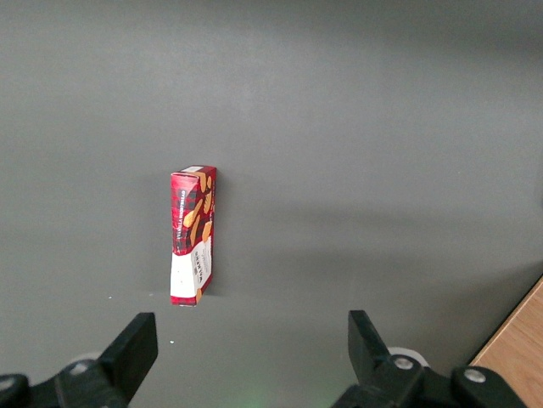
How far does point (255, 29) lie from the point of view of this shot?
481 millimeters

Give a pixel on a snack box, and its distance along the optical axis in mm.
(193, 234), 468 millimeters

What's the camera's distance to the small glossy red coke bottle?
This photo doesn't show any small glossy red coke bottle.

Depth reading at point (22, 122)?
517 millimeters

